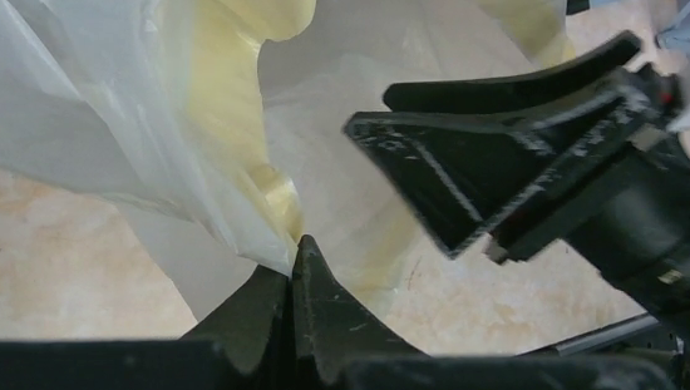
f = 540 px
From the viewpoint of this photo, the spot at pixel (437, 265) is 49 centimetres away.
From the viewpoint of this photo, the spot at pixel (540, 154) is 21 centimetres away.
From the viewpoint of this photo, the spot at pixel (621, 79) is 20 centimetres away.
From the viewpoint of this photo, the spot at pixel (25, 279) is 32 centimetres away.
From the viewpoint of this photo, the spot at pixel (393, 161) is 25 centimetres away.
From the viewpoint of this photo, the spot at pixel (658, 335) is 61 centimetres away.
